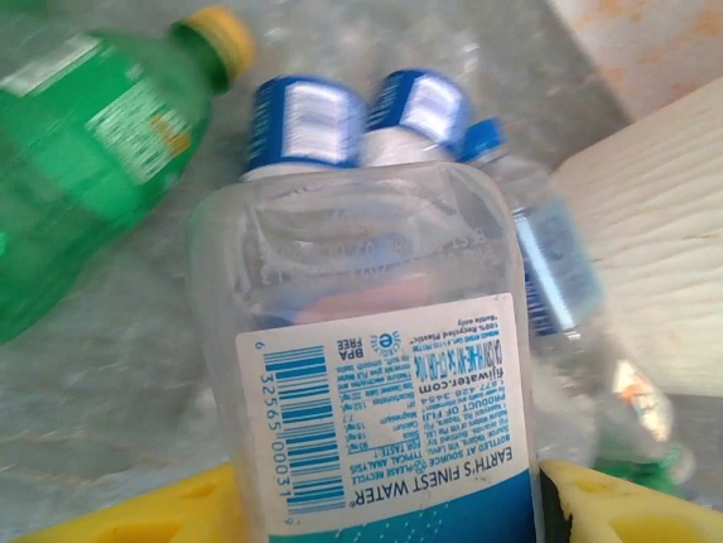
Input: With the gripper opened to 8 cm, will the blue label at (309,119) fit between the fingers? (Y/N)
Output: Y.
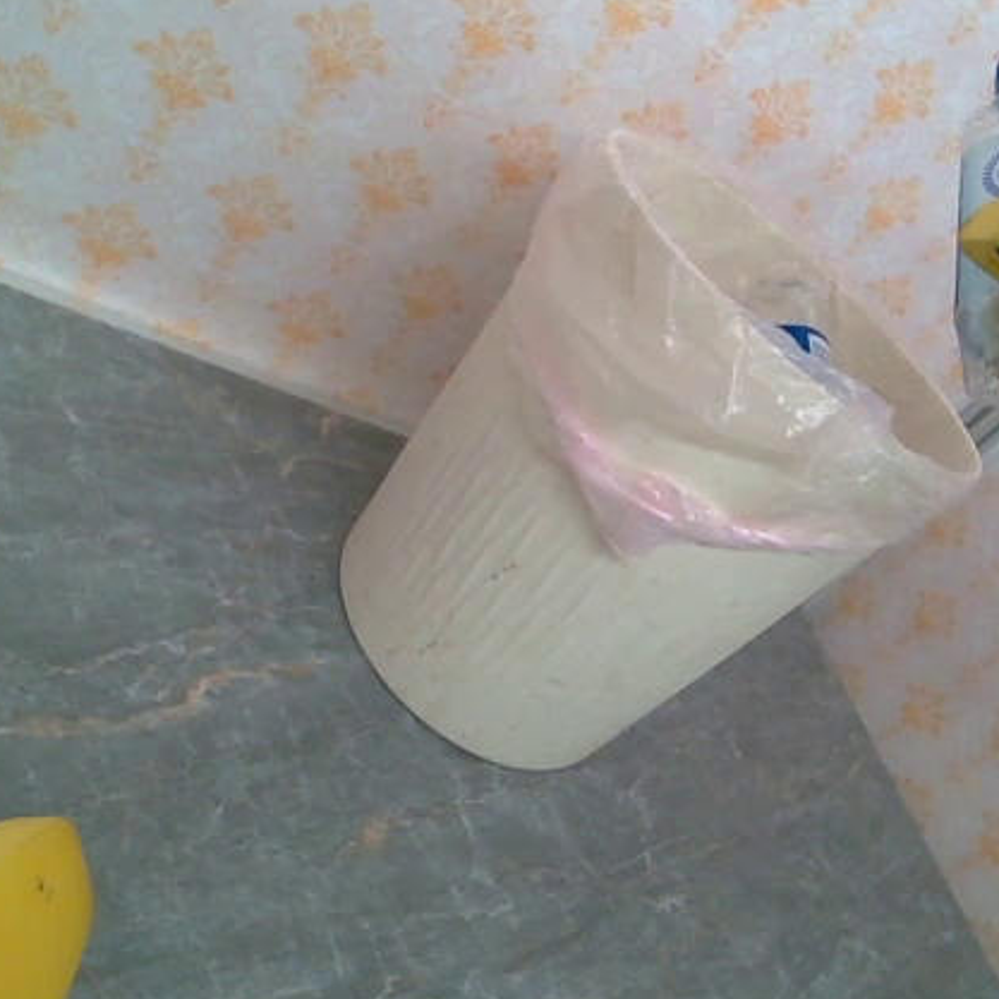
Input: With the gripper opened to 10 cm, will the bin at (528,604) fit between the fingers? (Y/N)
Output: N.
